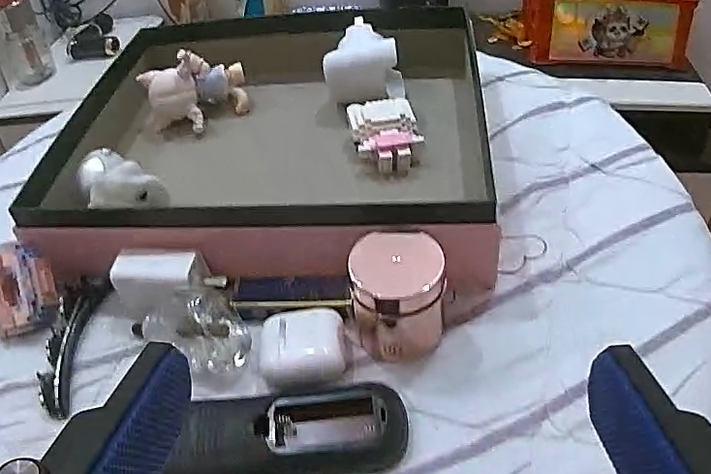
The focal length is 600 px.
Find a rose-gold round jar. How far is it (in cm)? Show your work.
Location: (394, 268)
Opposite edges: (396, 232), (396, 361)
Apparent span = 361 - 232 = 129 px
Physical span ~ 6.2 cm
Distance = focal length * physical span / apparent span = 600 * 6.2 / 129 = 28.8 cm
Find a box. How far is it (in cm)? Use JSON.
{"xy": [599, 28], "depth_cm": 103.6}
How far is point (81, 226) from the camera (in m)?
0.30
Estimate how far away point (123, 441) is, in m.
0.08
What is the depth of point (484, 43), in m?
1.17
